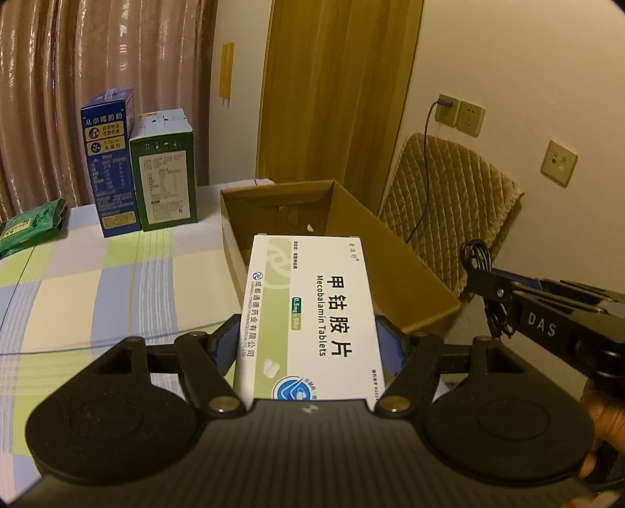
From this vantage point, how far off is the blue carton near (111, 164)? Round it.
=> It's roughly 44 centimetres from the lens.
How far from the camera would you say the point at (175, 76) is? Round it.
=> Roughly 111 centimetres from the viewpoint.
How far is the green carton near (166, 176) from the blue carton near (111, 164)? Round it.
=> Roughly 12 centimetres in a straight line.
